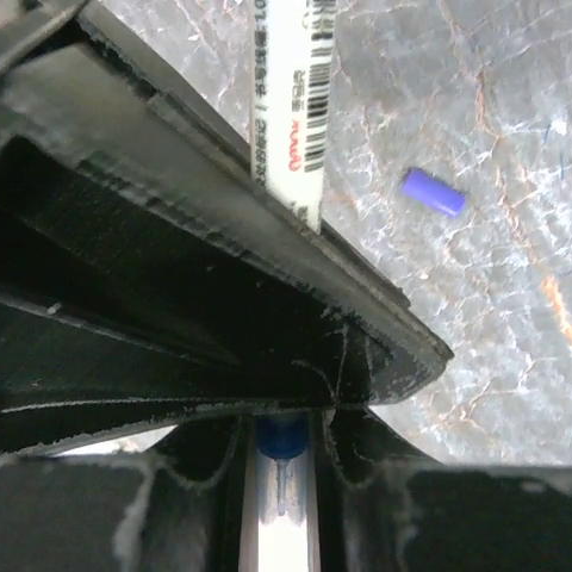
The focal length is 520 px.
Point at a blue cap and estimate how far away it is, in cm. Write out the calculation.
Pixel: (422, 187)
Opposite edges: (404, 177), (463, 207)
Size in the image = √((463 − 404)² + (207 − 177)²) = 66 px
Actual size ≈ 3.2 cm
Distance = focal length × actual size ÷ size in the image = 520 × 3.2 ÷ 66 = 25.2 cm
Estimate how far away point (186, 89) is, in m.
0.092
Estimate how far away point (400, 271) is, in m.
0.302
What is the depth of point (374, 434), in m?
0.082
